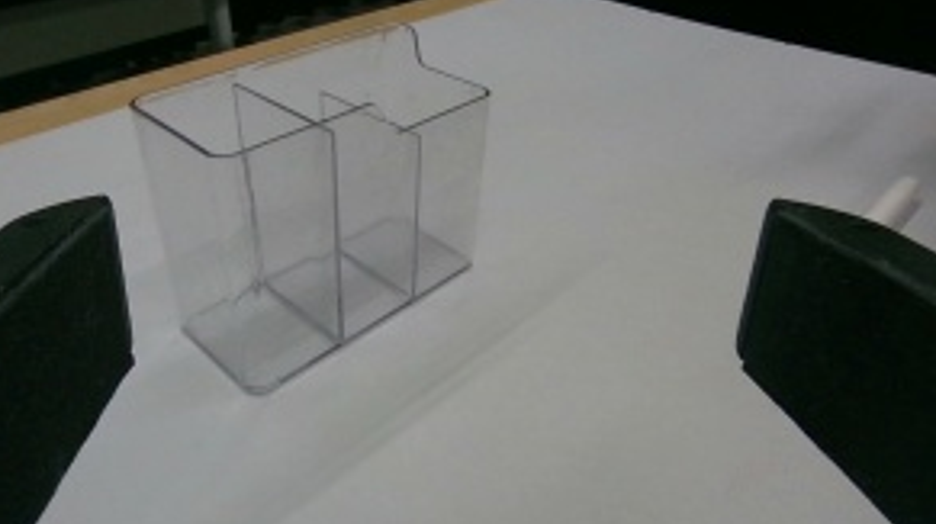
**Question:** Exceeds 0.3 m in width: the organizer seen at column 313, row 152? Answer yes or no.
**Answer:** No.

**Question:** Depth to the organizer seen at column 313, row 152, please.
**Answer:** 0.226 m.

